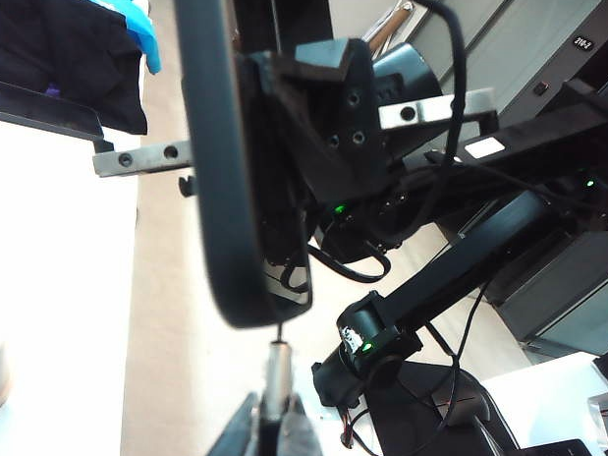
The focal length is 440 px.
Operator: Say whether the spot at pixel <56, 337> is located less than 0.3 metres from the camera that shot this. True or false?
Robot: false
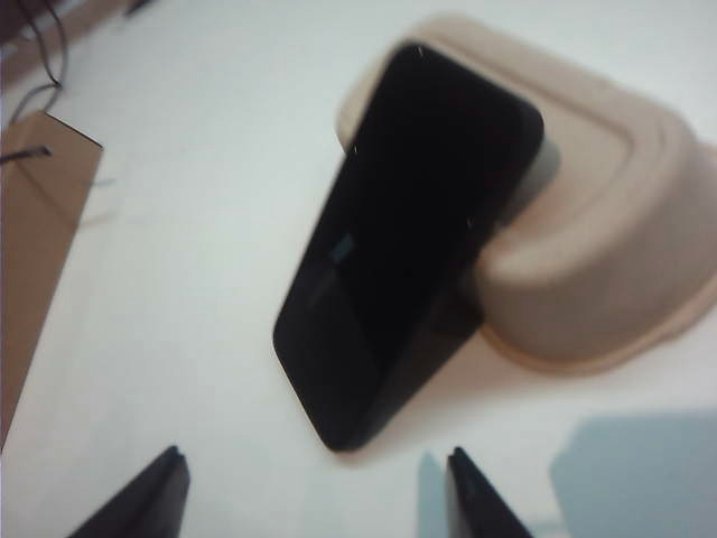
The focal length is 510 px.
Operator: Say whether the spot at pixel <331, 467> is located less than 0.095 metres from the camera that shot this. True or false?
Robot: false
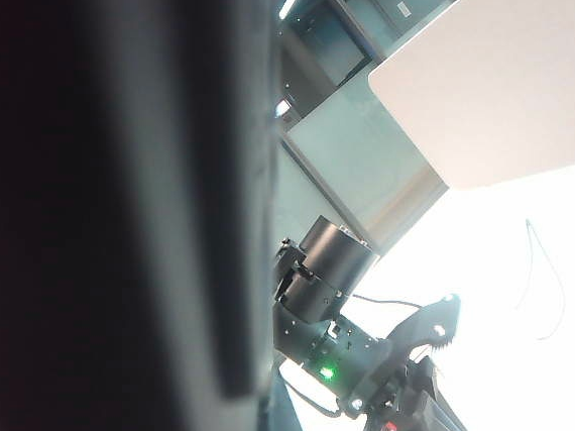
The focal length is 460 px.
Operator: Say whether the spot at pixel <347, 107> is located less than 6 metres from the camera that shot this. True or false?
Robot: true
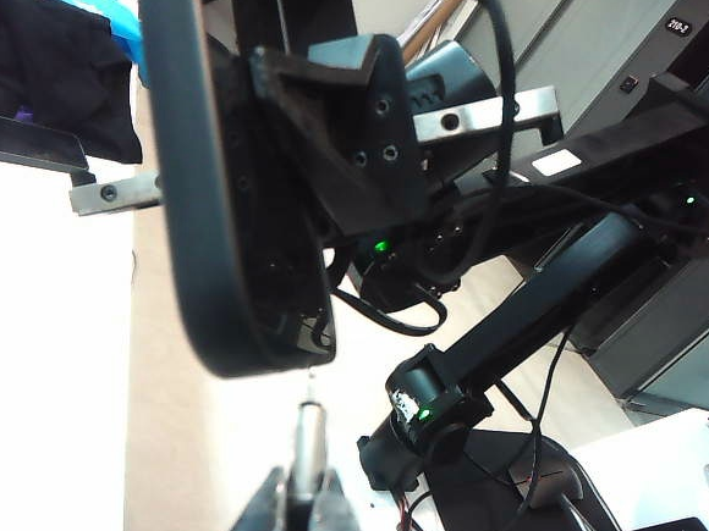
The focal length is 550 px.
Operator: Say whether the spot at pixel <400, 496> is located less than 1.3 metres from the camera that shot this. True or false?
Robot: true
